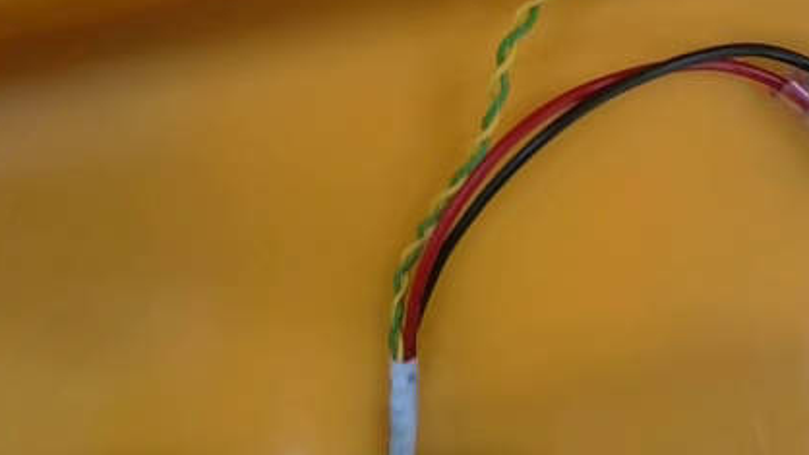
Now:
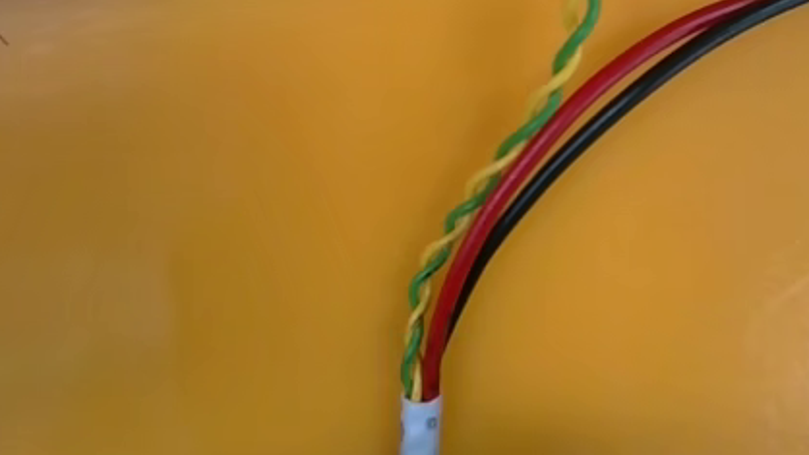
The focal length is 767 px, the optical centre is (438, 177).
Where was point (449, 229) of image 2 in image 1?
[420, 236]
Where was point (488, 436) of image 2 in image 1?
[453, 389]
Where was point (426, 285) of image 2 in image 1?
[405, 276]
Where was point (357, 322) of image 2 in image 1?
[357, 304]
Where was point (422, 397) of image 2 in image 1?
[404, 358]
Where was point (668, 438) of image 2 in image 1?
[583, 390]
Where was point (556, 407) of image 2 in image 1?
[500, 366]
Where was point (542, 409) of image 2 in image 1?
[490, 368]
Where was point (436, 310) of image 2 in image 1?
[411, 295]
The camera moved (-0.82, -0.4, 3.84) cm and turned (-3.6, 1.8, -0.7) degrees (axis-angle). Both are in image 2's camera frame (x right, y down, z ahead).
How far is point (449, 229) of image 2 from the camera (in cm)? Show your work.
Same point in image 1: (420, 236)
Lens distortion: small
Without the rotation = (420, 236) rotated by (3.6, -1.8, 0.7) degrees = (396, 187)
Shift in x = 396 − 449 = -53 px
Pixels from centre = 396 − 438 = -42 px
Depth = (focal length × move right − pixels from centre × move ahead) ÷ shift = (767 × (-0.82) − (-42) × 3.84) ÷ (-53) = (-628.94 − (-161.28)) ÷ (-53) = -467.66 ÷ (-53) = 8.8 cm
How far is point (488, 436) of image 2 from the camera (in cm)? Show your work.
Same point in image 1: (453, 389)
Lens distortion: small
Without the rotation = (453, 389) rotated by (3.6, -1.8, 0.7) degrees = (427, 338)
Shift in y = 338 − 436 = -98 px
Pixels from centre = 338 − 177 = 161 px
Depth = (focal length × move down − pixels from centre × move ahead) ÷ shift = (767 × (-0.4) − 161 × 3.84) ÷ (-98) = (-306.8 − 618.24) ÷ (-98) = -925.04 ÷ (-98) = 9.4 cm
